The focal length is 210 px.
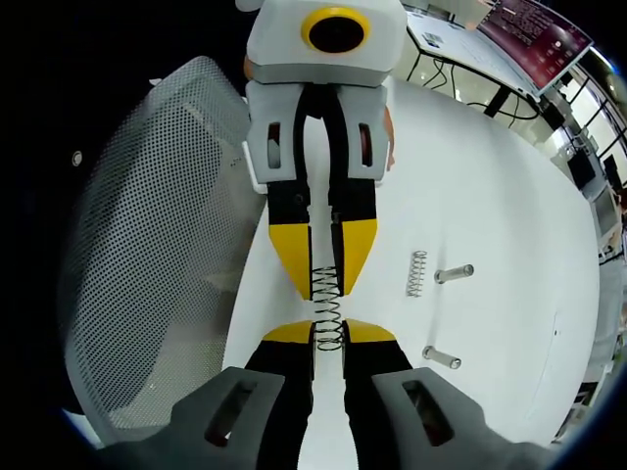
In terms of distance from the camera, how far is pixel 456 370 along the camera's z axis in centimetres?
17.3

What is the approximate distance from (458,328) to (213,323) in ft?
1.00

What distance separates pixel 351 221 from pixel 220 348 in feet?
0.81

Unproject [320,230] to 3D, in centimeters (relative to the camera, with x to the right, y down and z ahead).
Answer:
(-0.2, 0.0, 23.1)

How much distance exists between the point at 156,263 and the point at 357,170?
0.20m

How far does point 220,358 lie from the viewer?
0.697ft

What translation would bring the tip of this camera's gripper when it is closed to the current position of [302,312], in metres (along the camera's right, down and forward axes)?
(-0.025, 0.023, 0.076)

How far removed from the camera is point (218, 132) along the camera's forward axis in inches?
7.44

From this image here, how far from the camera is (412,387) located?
0.158 ft

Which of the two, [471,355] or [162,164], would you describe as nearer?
[162,164]

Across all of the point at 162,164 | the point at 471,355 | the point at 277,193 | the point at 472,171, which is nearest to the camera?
the point at 277,193

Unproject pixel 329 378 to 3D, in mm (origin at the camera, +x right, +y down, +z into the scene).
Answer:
(8, 155, 177)

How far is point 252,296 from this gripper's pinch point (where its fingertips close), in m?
0.11

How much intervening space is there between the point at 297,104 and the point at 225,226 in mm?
183

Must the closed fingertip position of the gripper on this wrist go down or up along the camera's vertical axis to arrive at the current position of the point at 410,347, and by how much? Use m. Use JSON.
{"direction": "down", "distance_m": 0.066}

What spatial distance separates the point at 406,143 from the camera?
27.8 cm

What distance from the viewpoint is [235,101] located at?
18.3 cm

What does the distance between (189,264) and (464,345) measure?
1.106 ft

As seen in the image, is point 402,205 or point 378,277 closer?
point 378,277

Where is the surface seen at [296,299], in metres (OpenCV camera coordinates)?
(-0.027, 0.071, 0.207)

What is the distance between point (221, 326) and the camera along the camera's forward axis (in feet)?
0.78

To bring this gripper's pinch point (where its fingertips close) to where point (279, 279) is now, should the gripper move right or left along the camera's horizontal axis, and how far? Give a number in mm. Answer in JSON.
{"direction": "left", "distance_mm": 49}

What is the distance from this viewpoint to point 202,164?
0.18 m

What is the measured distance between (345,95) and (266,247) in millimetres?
173

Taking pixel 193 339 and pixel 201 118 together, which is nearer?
pixel 201 118

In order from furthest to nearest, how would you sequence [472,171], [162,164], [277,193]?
[472,171], [162,164], [277,193]

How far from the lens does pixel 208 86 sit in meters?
0.15
